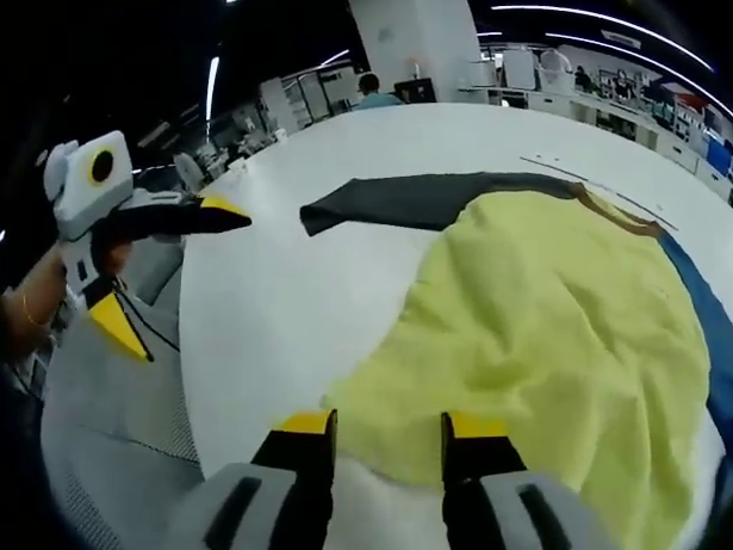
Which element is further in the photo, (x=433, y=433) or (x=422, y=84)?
(x=422, y=84)

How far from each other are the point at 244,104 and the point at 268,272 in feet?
20.446

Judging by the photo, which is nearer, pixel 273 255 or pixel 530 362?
pixel 530 362

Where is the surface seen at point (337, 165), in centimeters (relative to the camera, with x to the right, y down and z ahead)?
(-6.4, -23.6, 50.2)

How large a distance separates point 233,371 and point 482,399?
7.89 inches

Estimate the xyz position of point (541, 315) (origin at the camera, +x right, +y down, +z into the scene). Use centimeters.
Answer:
(11.9, 2.6, 14.0)

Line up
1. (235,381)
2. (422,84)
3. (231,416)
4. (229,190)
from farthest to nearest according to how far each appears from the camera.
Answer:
(422,84)
(229,190)
(235,381)
(231,416)

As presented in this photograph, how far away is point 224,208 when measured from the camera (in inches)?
7.67

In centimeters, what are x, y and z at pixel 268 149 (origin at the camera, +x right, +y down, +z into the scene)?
(-56.4, -72.1, 123.5)

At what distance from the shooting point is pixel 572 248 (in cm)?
16.8

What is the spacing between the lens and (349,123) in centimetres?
99.6

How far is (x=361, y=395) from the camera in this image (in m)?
0.145

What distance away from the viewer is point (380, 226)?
0.912 ft

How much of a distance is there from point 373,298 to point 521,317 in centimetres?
11.4

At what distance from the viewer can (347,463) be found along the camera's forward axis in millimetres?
116

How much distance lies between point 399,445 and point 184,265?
523 mm

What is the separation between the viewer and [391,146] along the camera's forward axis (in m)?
0.514

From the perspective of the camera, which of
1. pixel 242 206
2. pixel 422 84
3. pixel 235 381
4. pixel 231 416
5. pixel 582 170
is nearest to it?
pixel 231 416

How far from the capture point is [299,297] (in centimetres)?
23.1

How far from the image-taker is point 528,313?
14.5cm

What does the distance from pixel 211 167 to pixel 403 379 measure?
5077 mm

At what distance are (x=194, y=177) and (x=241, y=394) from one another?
5.491 meters

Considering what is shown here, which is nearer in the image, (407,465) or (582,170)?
(407,465)
